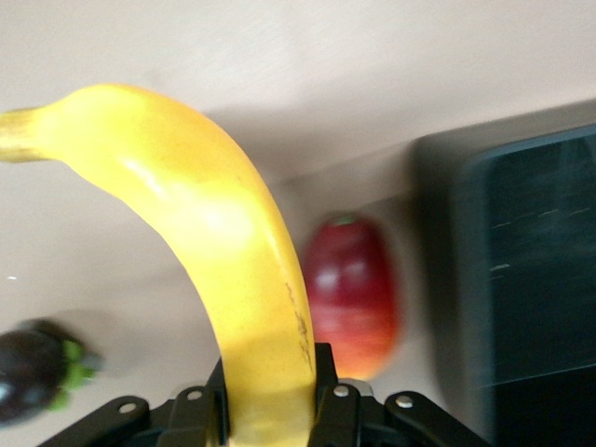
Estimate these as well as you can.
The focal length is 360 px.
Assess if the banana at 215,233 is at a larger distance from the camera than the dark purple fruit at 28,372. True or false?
False
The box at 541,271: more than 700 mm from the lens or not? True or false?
False
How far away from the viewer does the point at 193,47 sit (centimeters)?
Estimated at 20.6 cm.
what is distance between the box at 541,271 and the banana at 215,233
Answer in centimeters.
Close to 26.5 cm.
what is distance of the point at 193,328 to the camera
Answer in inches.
Close to 10.7 in.
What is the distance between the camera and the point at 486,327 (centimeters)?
It's about 28.5 cm away.
